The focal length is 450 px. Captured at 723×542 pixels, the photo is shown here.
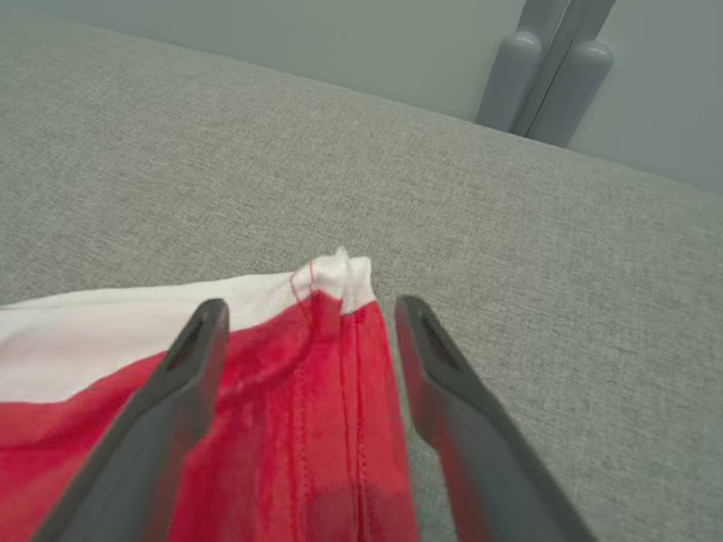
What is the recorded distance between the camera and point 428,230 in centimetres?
18.0

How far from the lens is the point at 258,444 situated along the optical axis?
127 mm

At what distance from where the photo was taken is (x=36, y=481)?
111 mm

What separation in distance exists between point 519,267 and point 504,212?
0.087 ft

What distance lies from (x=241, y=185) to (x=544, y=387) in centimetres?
13.4

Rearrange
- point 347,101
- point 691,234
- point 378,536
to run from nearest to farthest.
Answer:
point 378,536
point 691,234
point 347,101

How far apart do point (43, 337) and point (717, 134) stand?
0.556 m

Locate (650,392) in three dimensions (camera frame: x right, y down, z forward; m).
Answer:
(0.089, 0.038, 0.153)

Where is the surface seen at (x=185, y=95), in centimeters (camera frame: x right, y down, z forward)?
(-8.8, -8.8, 21.5)

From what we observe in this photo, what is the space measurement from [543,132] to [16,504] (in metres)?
0.526

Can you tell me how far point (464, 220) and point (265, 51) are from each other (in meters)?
0.457

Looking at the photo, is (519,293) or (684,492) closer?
(684,492)

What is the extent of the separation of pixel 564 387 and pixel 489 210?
0.239 feet

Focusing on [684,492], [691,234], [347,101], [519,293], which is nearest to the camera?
[684,492]

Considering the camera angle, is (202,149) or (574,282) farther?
(202,149)

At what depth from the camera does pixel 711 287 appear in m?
0.177

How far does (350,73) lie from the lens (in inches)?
20.78

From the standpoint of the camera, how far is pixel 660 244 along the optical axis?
7.34 inches

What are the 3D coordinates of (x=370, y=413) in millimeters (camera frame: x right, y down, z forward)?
(2, 41, 133)

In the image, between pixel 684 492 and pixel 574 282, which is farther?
pixel 574 282

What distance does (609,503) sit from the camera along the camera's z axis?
134 millimetres

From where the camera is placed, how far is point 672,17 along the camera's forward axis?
15.35 inches

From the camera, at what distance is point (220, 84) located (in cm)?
22.2
